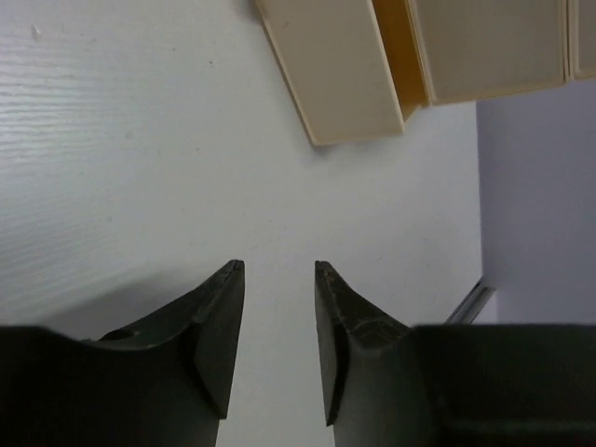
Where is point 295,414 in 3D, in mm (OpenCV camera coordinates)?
(4, 151, 293)

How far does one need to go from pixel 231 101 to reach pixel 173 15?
0.057 m

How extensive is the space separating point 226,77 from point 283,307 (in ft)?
0.547

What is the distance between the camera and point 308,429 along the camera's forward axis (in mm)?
305

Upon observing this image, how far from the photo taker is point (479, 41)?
222 millimetres

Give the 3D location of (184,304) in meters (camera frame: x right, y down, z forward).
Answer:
(-0.028, 0.021, 0.096)

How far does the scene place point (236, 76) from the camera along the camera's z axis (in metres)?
0.237

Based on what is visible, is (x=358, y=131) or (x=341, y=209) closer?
(x=358, y=131)

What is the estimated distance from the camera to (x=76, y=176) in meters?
0.172

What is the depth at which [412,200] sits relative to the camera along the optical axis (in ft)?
1.399

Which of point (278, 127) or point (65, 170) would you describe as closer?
point (65, 170)

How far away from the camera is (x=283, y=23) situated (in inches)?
9.59

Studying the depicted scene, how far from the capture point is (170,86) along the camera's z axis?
205mm

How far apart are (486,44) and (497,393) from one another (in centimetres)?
25.0

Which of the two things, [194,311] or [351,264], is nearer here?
[194,311]

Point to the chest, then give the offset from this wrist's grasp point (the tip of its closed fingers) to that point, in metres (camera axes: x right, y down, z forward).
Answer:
(335, 65), offset (0.035, -0.124, 0.092)

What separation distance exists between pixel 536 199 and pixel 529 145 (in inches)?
3.75

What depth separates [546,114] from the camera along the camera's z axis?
0.589 meters
